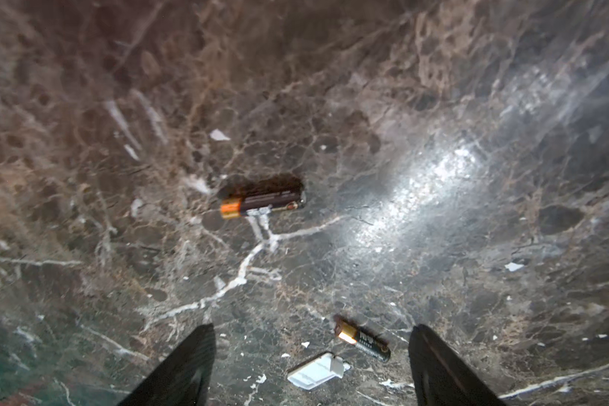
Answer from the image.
Question: From the camera's view, which side of the battery near (282, 200) faces away from the marble, right or left, so a sideways reach there won't hit the marble?
Answer: left

Question: Counting everything to the gripper's left as seen by the camera, is the marble one of the things counted?
Answer: no

